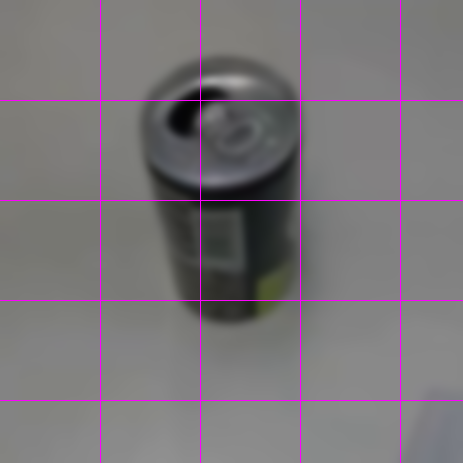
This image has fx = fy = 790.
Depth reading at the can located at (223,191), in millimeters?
243mm
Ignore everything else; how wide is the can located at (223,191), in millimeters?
48mm
